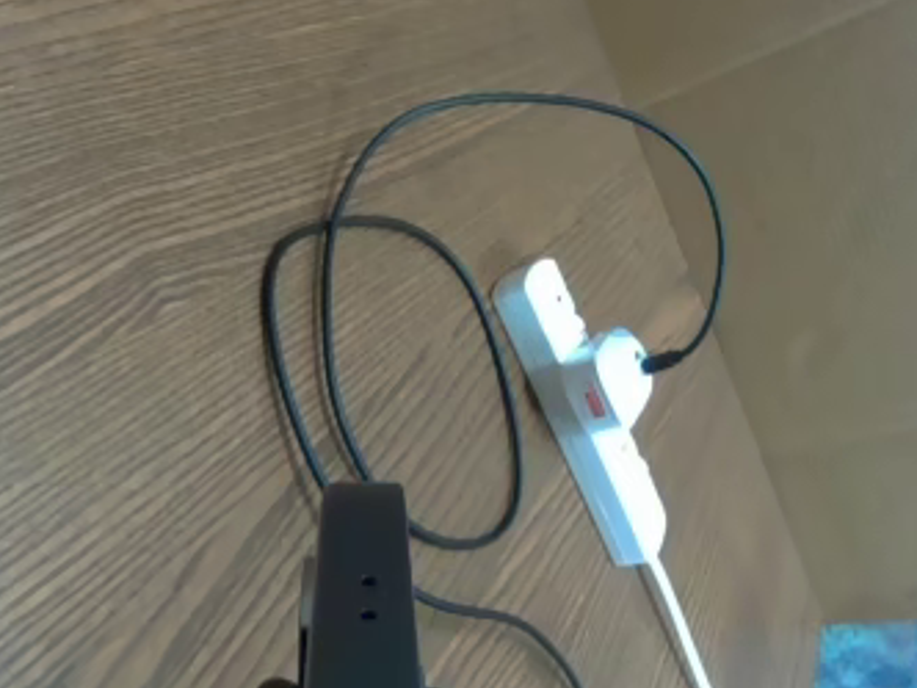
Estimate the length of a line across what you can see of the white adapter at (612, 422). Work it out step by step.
Actual span ≈ 20.0 cm
Endpoints: (539, 264), (664, 532)
Span in pixels = √((664 − 539)² + (532 − 264)²) = 296 px
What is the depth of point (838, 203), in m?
0.791
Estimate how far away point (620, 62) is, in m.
0.830
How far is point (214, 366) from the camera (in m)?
0.353
